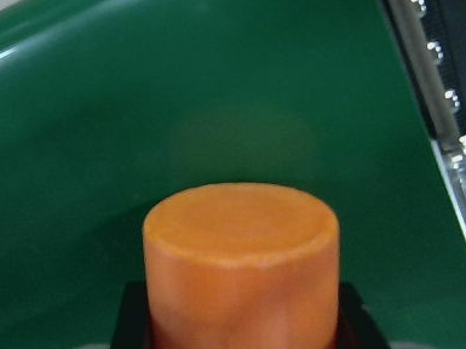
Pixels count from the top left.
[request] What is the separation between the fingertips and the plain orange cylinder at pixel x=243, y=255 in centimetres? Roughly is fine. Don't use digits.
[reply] five centimetres
